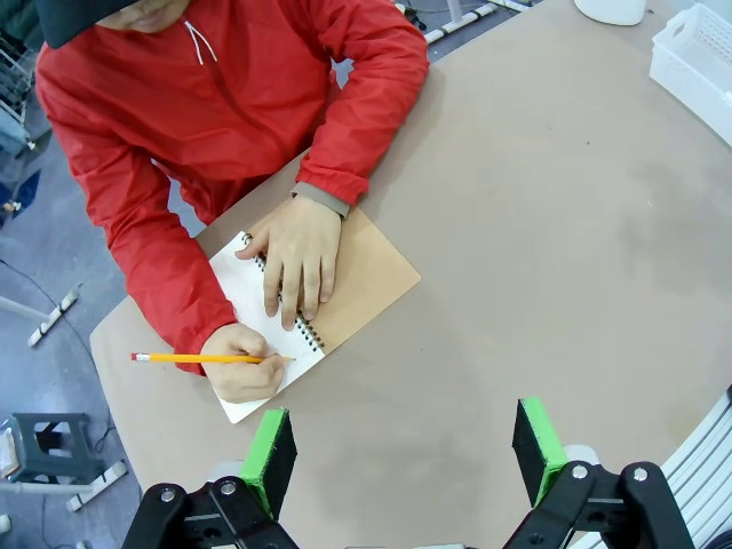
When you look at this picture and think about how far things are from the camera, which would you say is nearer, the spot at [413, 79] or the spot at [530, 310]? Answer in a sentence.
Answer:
Comparing the spot at [413, 79] with the spot at [530, 310], the nearer to the camera is the spot at [530, 310].
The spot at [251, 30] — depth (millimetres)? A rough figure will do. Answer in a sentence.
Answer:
Along the camera's viewing axis, the spot at [251, 30] is 451 mm out.
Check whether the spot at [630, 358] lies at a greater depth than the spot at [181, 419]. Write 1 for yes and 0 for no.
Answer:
0
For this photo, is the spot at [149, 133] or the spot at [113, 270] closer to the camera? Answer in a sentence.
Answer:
Out of the spot at [149, 133] and the spot at [113, 270], closest to the camera is the spot at [149, 133].
